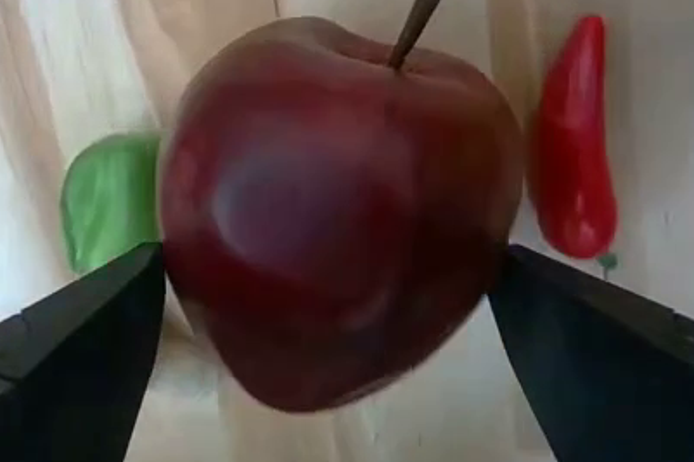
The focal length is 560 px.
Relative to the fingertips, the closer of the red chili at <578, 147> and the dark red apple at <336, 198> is the dark red apple.
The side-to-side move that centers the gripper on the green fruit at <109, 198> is 4.9 cm left.
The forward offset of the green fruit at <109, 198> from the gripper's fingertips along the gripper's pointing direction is 2.4 cm.
